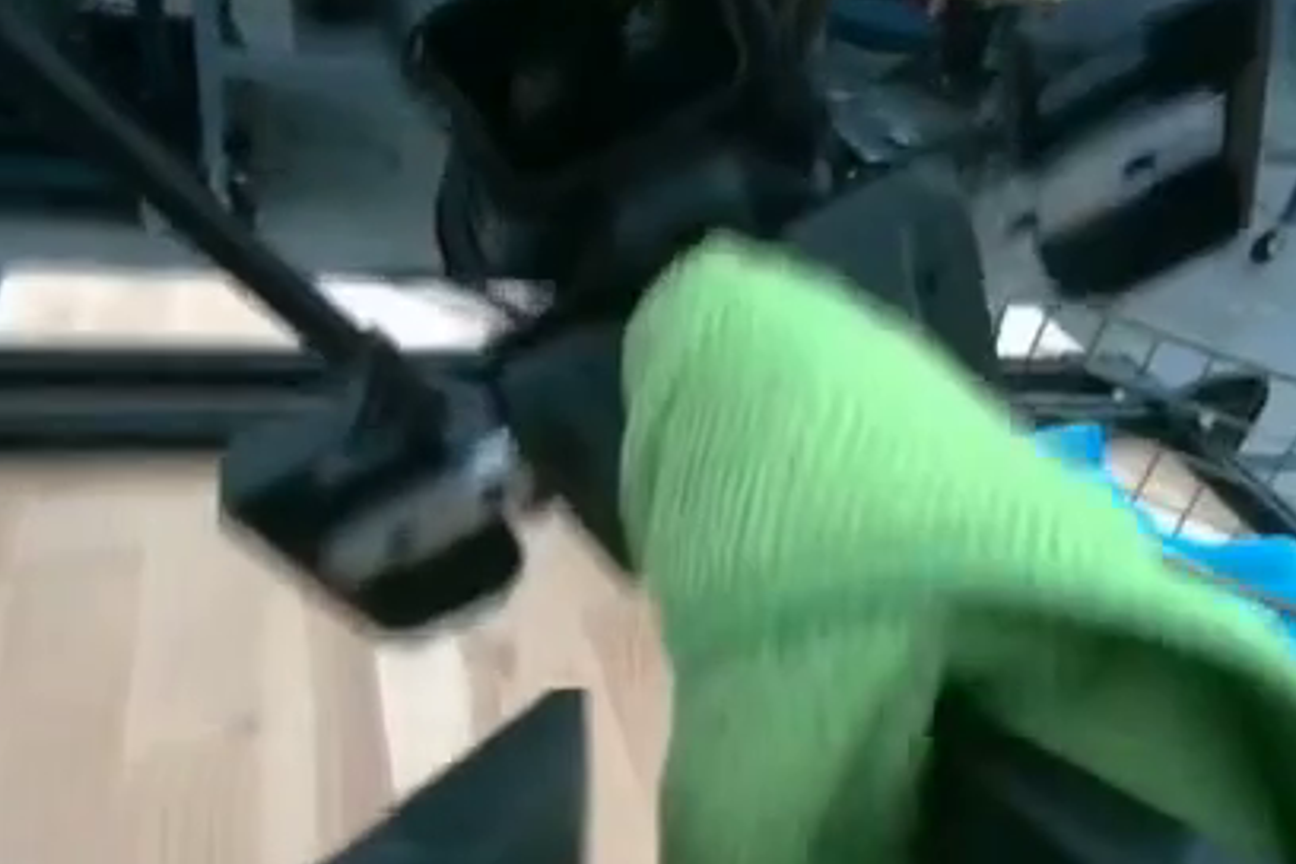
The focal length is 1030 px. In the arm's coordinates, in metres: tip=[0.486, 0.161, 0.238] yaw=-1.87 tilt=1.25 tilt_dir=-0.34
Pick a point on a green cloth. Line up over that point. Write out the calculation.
Green cloth: pixel (878, 551)
Spot straight below the gripper: (757, 725)
Gap right in the image ≈ 0.005 m
Gap up in the image ≈ -0.008 m, after correcting for the viewing angle (in raw pixels, the point is above the landing spot)
Image right, in the arm's axes = (cos(yaw), sin(yaw)) = (cos(-1.87), sin(-1.87)) = (-0.295, -0.956)
Image up, in the arm's axes = (-sin(yaw), cos(yaw)) = (0.956, -0.295)
Move = gap right × image right + gap up × image up = 0.005 × (-0.295, -0.956) + (-0.008) × (0.956, -0.295) = (-0.009, -0.002) m
Goal = tip + move = (0.486, 0.161) + (-0.009, -0.002) = (0.477, 0.159) m
Distance to move = √((-0.009)² + (-0.002)²) = 0.009 m
Lined up before the move (within 0.02 m)? 0.009 < 0.02, so yes
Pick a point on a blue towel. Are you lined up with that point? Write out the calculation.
Blue towel: pixel (1272, 563)
Spot straight below the gripper: (757, 725)
Gap right in the image ≈ 0.286 m
Gap up in the image ≈ 0.280 m
Image right, in the arm's axes = (cos(yaw), sin(yaw)) = (cos(-1.87), sin(-1.87)) = (-0.295, -0.956)
Image up, in the arm's axes = (-sin(yaw), cos(yaw)) = (0.956, -0.295)
Move = gap right × image right + gap up × image up = 0.286 × (-0.295, -0.956) + 0.280 × (0.956, -0.295) = (0.183, -0.356) m
Goal = tip + move = (0.486, 0.161) + (0.183, -0.356) = (0.669, -0.195) m
Distance to move = √(0.183² + (-0.356)²) = 0.400 m
Lined up (within 0.02 m)? 0.400 ≥ 0.02, so no
